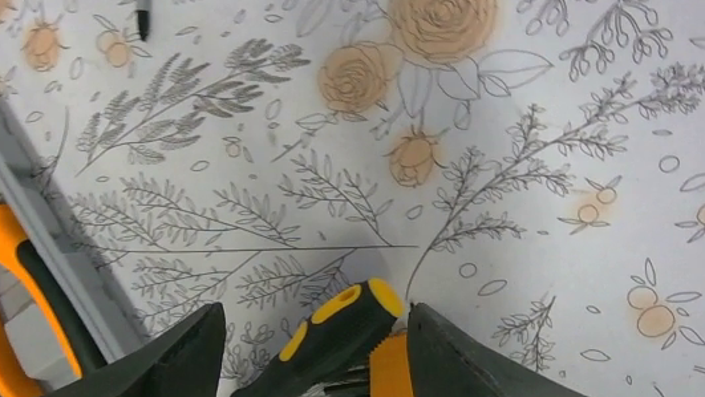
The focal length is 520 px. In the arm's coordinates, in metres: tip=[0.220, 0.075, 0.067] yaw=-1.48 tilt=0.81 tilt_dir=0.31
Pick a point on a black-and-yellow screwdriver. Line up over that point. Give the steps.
Black-and-yellow screwdriver: pixel (355, 320)
Where the gripper would land: (341, 293)
Error right in the picture ≈ 0.006 m
Error up in the picture ≈ -0.009 m
Picture right, in the arm's axes = (cos(yaw), sin(yaw)) = (cos(-1.48), sin(-1.48)) = (0.091, -0.996)
Picture up, in the arm's axes = (-sin(yaw), cos(yaw)) = (0.996, 0.091)
Move = error right × picture right + error up × picture up = 0.006 × (0.091, -0.996) + (-0.009) × (0.996, 0.091) = (-0.008, -0.007) m
Goal = tip + move = (0.220, 0.075) + (-0.008, -0.007) = (0.212, 0.068) m
Length of the move = √((-0.008)² + (-0.007)²) = 0.011 m
Lined up already (within 0.02 m)? 0.011 < 0.02, so yes
